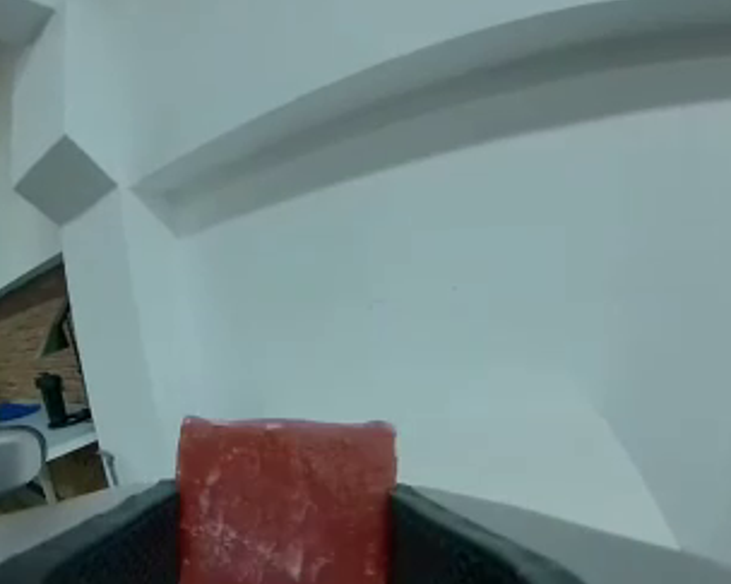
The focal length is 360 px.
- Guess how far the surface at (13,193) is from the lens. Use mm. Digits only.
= 1212
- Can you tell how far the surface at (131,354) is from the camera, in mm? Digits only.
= 862
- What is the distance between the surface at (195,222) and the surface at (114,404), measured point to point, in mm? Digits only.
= 624
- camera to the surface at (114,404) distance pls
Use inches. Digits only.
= 36.0
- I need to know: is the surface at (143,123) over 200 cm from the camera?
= nope
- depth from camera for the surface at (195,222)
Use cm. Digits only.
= 97.0
